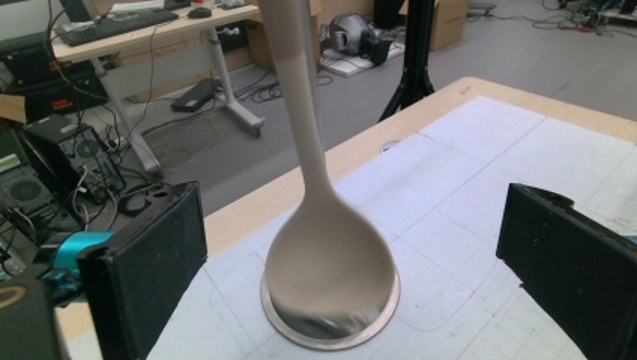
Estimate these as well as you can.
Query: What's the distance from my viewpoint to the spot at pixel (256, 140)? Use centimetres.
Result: 179.7
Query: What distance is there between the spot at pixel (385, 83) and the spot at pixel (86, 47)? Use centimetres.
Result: 172.6
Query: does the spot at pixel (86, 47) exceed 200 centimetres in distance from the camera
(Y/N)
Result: N
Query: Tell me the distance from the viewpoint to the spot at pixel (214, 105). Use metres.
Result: 2.166
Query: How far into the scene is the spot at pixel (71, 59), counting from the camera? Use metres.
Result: 1.117
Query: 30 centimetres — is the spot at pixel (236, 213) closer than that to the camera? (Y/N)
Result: N
